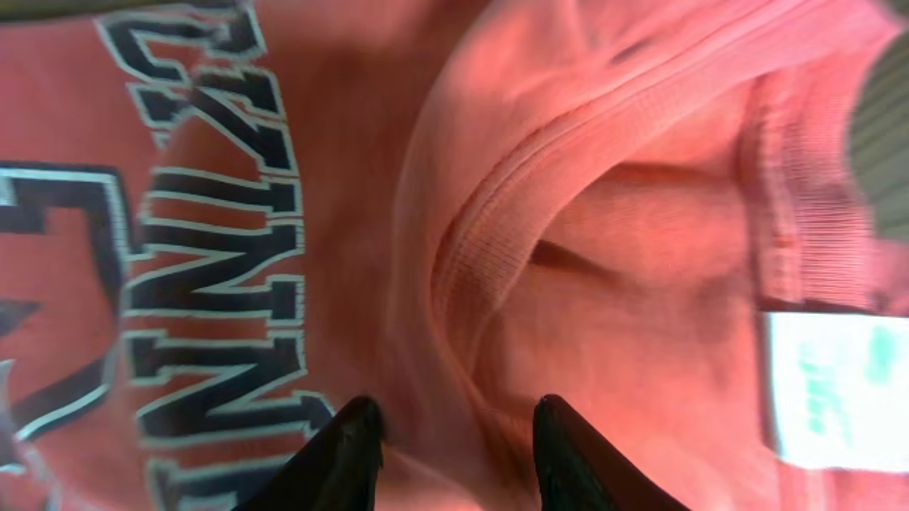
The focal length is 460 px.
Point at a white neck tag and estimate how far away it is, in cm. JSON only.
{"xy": [838, 352], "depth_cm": 10.3}
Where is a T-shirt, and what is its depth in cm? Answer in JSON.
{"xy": [456, 207], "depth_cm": 10.6}
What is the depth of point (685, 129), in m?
0.123
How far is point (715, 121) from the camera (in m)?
0.123
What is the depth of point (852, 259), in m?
0.106
